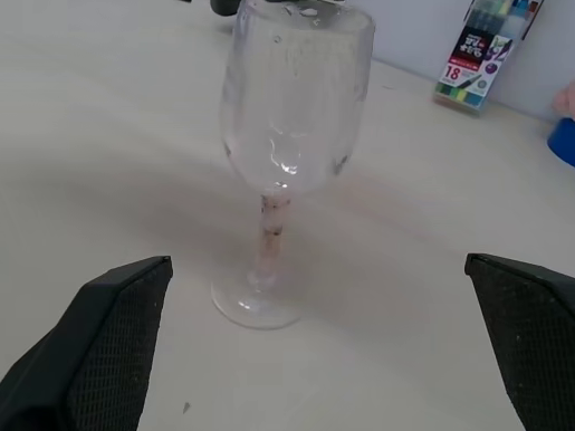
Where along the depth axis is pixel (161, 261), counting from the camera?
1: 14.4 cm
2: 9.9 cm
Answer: 2
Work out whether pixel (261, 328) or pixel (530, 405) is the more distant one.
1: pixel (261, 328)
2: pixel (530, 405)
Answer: 1
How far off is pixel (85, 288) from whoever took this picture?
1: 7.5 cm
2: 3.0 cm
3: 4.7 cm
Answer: 1
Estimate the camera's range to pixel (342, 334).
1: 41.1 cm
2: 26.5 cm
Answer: 2
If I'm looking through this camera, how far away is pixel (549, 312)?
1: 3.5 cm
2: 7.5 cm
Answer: 2
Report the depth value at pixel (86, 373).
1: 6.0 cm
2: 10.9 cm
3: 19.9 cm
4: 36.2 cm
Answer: 1
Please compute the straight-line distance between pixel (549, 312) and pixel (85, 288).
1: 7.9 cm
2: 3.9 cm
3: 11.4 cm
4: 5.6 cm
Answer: 1
